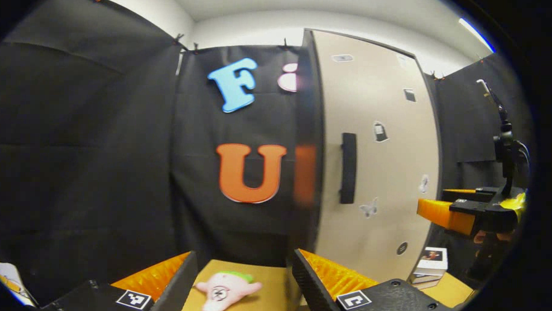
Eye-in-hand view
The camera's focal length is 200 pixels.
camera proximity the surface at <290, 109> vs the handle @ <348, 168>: the handle @ <348, 168>
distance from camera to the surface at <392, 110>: 0.406 m
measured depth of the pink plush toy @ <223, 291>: 0.440 m
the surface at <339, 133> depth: 0.393 m
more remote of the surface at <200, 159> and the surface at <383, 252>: the surface at <200, 159>
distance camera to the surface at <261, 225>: 0.816 m
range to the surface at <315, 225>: 0.376 m
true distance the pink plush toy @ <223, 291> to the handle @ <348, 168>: 0.542 m
